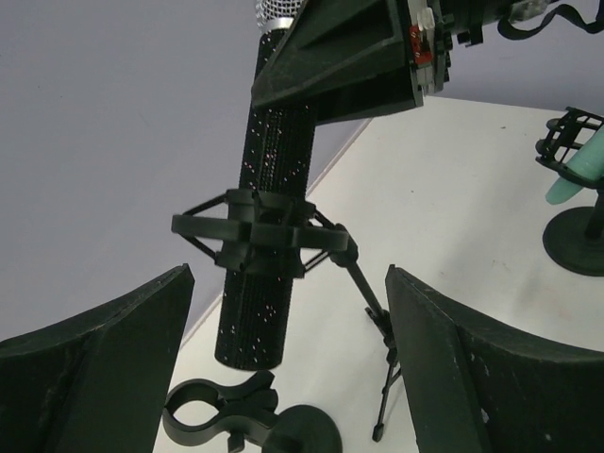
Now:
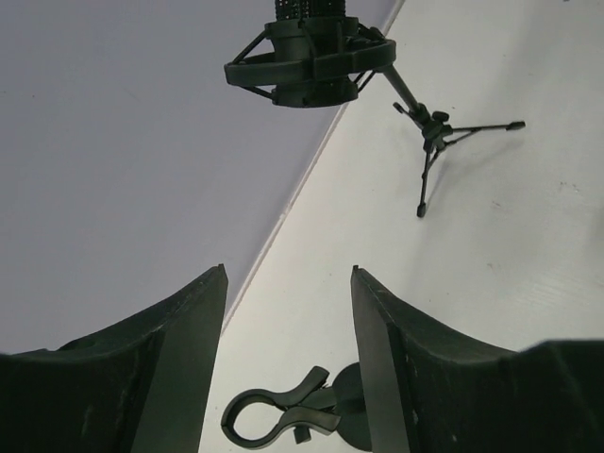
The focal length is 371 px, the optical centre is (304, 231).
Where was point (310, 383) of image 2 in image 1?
[255, 383]
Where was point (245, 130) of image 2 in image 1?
[232, 175]
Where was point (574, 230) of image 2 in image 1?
[503, 299]
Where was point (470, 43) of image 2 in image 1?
[430, 145]
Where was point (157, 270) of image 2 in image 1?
[119, 284]
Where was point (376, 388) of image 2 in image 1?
on the gripper
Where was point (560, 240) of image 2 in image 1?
[491, 306]
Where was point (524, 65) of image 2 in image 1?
[470, 166]
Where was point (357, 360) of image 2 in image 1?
[299, 403]
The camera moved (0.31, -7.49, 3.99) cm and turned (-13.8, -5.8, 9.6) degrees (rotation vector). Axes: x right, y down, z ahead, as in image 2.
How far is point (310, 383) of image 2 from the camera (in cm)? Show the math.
Match in image 1: (255, 383)
Lens distortion: small
Without the rotation = (255, 383) rotated by (13.8, 5.8, -9.6) degrees = (312, 289)
Shift in y = 289 − 383 = -94 px
Pixels from centre = 289 − 231 = 58 px
Depth = (focal length × move down − pixels from centre × move ahead) ÷ shift = (371 × (-7.49) − 58 × 3.99) ÷ (-94) = (-2778.79 − 231.42) ÷ (-94) = -3010.21 ÷ (-94) = 32.0 cm
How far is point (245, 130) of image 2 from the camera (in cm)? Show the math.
Match in image 1: (232, 175)
Lens distortion: small
Without the rotation = (232, 175) rotated by (13.8, 5.8, -9.6) degrees = (251, 91)
Shift in y = 91 − 130 = -39 px
Pixels from centre = 91 − 231 = -140 px
Depth = (focal length × move down − pixels from centre × move ahead) ÷ shift = (371 × (-7.49) − (-140) × 3.99) ÷ (-39) = (-2778.79 − (-558.6)) ÷ (-39) = -2220.19 ÷ (-39) = 56.9 cm
